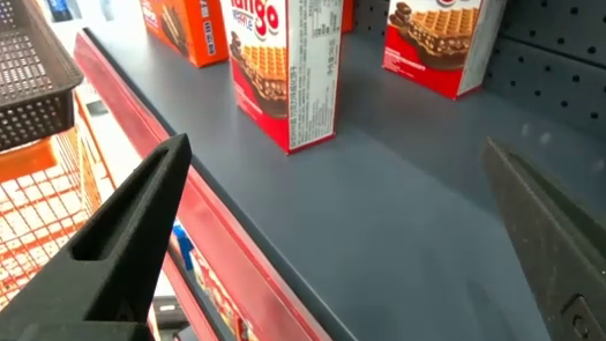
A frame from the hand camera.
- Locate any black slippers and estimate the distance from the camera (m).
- can't see any black slippers
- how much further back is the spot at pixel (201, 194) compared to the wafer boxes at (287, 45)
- approx. 0.047m
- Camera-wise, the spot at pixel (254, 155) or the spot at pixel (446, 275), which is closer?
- the spot at pixel (446, 275)
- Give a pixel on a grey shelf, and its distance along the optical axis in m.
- (406, 253), 0.222m
